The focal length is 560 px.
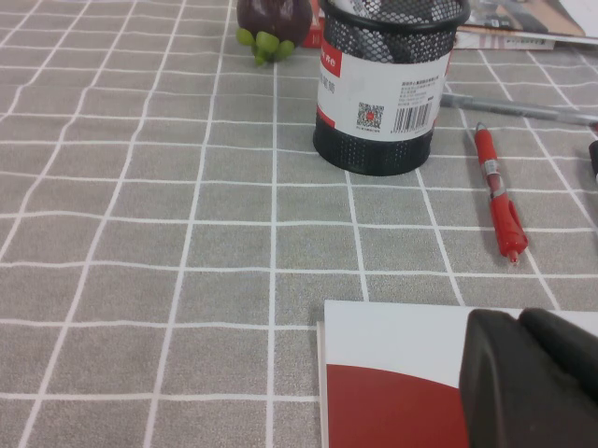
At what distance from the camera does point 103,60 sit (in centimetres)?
48.9

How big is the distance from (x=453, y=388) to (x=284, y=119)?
0.25 metres

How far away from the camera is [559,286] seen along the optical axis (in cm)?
30.4

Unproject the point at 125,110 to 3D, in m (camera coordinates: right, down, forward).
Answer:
(-0.125, -0.091, 0.426)

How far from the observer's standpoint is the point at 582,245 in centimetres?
32.9

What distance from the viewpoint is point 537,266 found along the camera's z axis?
0.32 metres

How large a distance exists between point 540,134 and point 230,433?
1.058 feet

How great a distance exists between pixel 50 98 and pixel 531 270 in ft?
1.18

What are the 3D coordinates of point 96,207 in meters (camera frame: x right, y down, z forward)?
(-0.117, -0.014, 0.339)

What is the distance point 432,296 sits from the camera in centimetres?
29.5

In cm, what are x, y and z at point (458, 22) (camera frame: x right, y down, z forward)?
(9.3, -11.8, 32.1)

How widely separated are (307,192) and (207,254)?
0.267 feet

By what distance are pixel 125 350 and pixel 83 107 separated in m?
0.23

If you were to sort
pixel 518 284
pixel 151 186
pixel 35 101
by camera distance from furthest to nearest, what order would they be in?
pixel 35 101 → pixel 151 186 → pixel 518 284

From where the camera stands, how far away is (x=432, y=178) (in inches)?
14.80

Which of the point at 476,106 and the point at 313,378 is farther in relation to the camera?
the point at 476,106

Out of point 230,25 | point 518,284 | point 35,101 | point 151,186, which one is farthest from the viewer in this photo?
point 230,25

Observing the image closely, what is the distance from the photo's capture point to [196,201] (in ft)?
1.14

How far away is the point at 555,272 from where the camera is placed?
312 millimetres

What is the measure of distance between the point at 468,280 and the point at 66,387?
0.670ft

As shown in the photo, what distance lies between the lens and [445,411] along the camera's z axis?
0.24 m

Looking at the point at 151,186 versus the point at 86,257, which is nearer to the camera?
the point at 86,257

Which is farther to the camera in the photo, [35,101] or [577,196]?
[35,101]
